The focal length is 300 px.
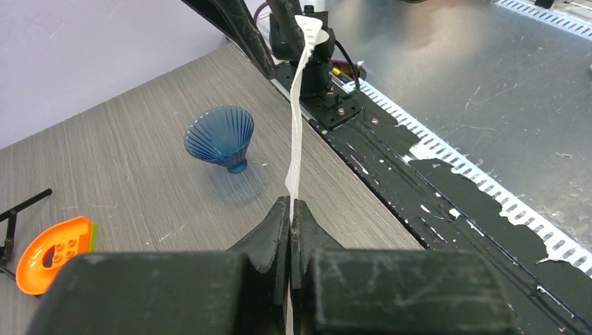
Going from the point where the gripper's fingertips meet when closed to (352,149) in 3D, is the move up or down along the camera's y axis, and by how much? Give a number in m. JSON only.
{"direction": "up", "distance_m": 0.047}

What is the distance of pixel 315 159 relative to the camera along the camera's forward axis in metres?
0.447

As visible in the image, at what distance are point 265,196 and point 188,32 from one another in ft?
1.464

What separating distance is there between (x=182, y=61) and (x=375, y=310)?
0.746 metres

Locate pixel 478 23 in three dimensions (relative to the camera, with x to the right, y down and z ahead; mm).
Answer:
(349, -279, 569)

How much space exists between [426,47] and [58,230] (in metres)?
0.662

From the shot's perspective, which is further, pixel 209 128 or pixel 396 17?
pixel 396 17

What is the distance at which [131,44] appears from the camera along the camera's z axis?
60.4cm

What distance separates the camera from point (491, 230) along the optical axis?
343mm

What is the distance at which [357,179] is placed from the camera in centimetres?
41.5

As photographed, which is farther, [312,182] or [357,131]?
[357,131]

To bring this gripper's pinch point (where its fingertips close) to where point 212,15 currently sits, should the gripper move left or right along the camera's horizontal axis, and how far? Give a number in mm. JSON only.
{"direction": "left", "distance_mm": 40}

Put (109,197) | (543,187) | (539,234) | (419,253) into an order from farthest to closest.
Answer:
(109,197) → (543,187) → (539,234) → (419,253)

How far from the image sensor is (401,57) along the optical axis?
548 mm

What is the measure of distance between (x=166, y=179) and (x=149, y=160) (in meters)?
0.058

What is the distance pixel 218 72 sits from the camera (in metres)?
0.614

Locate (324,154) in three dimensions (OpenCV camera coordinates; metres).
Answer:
(0.042, -0.022, 0.449)

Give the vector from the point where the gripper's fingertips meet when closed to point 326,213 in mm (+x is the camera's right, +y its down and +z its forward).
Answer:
(42, 39, 244)

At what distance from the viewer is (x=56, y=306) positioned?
31 mm

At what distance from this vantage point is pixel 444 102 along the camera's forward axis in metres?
0.469

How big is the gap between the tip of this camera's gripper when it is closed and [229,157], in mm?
246

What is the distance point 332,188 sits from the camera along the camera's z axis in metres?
0.413

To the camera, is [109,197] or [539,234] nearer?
[539,234]

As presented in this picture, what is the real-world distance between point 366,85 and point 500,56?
231 millimetres

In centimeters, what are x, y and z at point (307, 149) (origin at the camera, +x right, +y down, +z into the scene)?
(1.8, -3.1, 46.1)

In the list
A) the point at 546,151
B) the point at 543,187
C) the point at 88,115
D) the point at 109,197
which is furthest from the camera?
the point at 88,115

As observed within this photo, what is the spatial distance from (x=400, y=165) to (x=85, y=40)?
605 mm
